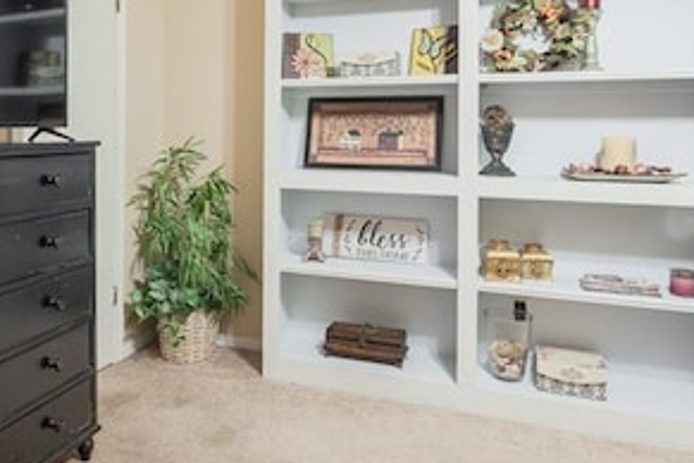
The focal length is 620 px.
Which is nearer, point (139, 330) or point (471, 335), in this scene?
point (471, 335)

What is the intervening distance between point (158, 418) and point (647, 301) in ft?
6.52

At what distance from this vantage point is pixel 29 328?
1890 millimetres

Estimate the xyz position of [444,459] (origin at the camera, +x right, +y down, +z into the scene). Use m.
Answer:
(0.33, 0.79, 2.47)

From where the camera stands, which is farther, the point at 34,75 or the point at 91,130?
the point at 91,130

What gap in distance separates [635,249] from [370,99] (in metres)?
1.33

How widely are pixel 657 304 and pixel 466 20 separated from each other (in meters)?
1.34

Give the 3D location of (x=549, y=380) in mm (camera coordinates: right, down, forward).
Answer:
(802, 576, 2801)

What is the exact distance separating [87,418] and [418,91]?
2.03 metres

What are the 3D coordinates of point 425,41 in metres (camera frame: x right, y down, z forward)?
(0.36, -0.90, 2.85)

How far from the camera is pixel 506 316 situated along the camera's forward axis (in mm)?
3034

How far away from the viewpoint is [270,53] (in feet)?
9.39

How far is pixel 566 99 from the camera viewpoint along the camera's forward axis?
2.84m

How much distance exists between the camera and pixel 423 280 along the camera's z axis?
2.83 m

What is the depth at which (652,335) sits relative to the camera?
117 inches

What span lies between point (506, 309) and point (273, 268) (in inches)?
42.9

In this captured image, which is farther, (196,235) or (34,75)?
(196,235)

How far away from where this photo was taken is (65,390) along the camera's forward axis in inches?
82.9

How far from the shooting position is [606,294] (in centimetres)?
268

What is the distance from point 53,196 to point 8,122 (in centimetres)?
29

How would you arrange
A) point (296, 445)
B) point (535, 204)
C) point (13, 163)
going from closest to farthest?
point (13, 163)
point (296, 445)
point (535, 204)

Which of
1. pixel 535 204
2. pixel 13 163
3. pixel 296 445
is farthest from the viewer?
pixel 535 204

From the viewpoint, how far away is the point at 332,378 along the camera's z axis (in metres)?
3.02
